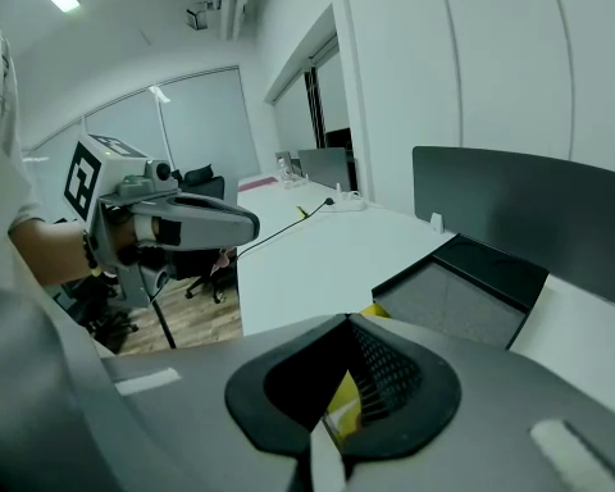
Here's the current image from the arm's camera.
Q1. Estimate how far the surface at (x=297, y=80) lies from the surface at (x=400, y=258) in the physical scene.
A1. 192cm

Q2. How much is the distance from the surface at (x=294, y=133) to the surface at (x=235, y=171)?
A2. 110cm

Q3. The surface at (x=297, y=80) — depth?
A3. 146cm

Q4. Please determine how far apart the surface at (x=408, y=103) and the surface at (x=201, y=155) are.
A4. 275cm

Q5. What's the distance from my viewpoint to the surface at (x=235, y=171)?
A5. 264cm

